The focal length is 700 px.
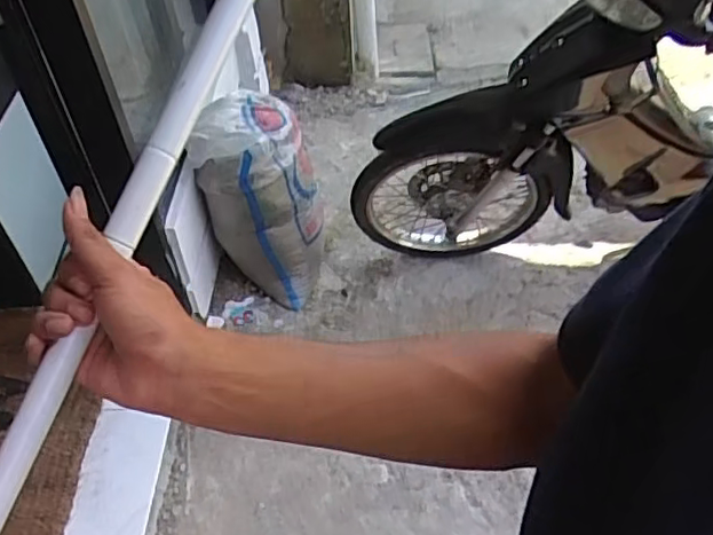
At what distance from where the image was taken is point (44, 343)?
1.317 ft

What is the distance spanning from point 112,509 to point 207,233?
72.4 cm

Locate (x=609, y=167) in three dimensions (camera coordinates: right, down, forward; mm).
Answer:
(593, -236, 1758)

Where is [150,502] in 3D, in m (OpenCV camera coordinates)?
(-0.462, 0.527, 1.513)

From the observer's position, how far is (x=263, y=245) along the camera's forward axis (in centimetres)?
186.6

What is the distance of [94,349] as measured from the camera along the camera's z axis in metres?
0.408

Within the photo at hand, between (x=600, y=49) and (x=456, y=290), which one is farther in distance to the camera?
(x=456, y=290)

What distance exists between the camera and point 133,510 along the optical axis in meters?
1.495

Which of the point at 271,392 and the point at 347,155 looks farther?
the point at 347,155

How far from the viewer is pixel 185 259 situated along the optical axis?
174.4 cm

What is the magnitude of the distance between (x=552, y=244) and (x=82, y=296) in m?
1.922

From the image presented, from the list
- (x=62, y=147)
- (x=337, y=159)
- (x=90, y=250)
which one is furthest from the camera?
(x=337, y=159)

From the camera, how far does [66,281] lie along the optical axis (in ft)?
1.327

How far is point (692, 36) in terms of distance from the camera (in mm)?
1249

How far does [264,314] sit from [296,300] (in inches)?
3.98

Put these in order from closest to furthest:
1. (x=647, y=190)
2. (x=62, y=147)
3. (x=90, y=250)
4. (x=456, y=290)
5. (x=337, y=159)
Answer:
(x=90, y=250) < (x=62, y=147) < (x=647, y=190) < (x=456, y=290) < (x=337, y=159)

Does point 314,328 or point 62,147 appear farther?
point 314,328

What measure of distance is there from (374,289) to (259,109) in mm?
611

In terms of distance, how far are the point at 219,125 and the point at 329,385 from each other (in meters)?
1.434

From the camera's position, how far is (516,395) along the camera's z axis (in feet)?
1.434

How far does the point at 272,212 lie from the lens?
1.823m

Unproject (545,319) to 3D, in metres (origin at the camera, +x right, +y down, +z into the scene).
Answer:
(0.489, 0.137, 1.918)

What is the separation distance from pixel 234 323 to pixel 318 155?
0.895 metres
